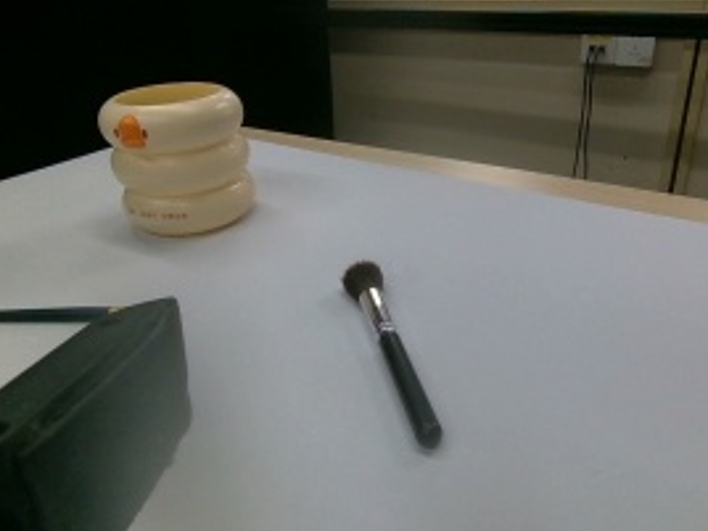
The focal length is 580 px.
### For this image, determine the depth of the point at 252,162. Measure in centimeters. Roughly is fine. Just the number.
61

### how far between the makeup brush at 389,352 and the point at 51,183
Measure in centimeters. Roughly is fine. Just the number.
46

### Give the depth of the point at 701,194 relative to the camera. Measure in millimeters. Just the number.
1394

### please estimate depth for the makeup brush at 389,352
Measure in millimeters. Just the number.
286

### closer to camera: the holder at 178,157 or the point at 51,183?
holder at 178,157

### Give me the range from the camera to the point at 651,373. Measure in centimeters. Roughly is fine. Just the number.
26

